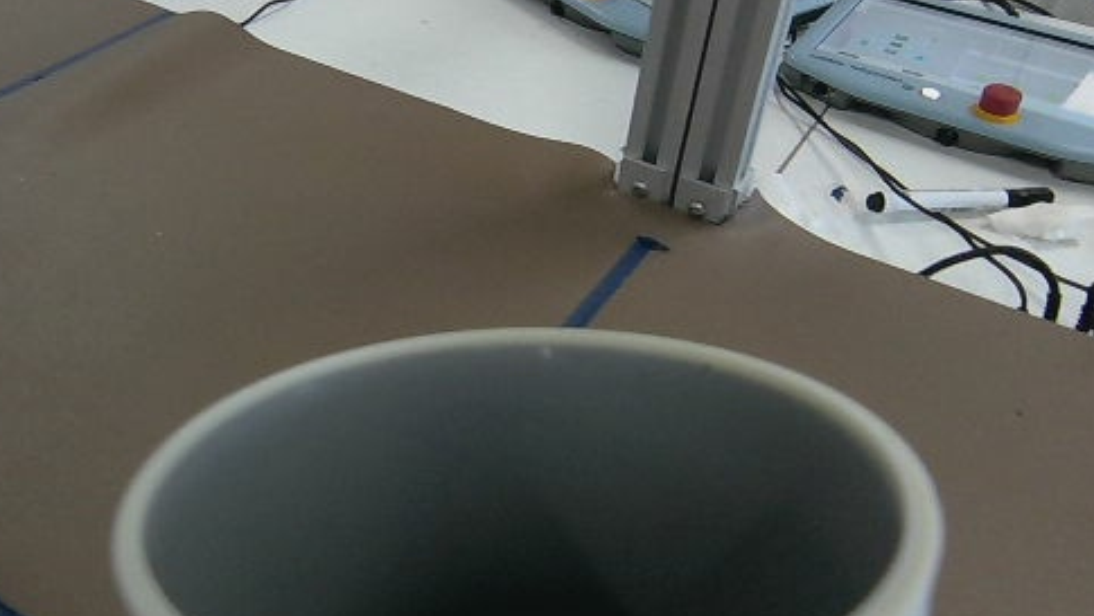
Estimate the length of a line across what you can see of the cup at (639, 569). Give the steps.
Actual size ≈ 8.9 cm
Opposite edges: (116, 569), (937, 569)
Size in pixels = 937 − 116 = 821 px
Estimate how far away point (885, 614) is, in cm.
10.3
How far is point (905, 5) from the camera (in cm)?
99.1
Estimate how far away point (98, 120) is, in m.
0.649
